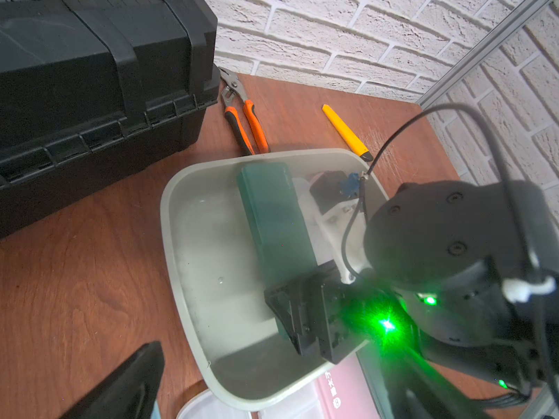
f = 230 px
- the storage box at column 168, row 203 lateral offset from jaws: Left 0.11 m.
